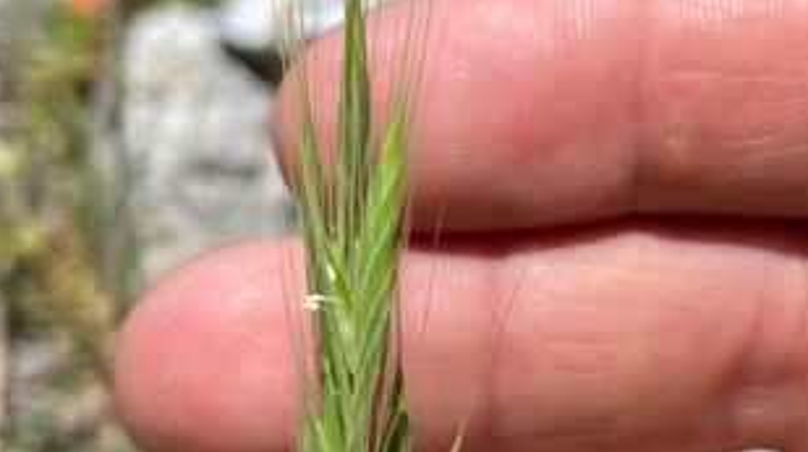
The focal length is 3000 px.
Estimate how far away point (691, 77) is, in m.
0.506
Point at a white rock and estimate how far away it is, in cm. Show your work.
Position in the image: (194, 139)
Edges: (171, 3), (213, 246)
Span in pixels = √((213 - 171)² + (246 - 3)²) = 247 px
Real span ≈ 5.9 cm
Depth = focal length · real span / span in pixels = 3000 · 5.9 / 247 = 71.7 cm
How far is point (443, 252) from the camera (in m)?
0.513
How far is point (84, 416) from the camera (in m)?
0.685
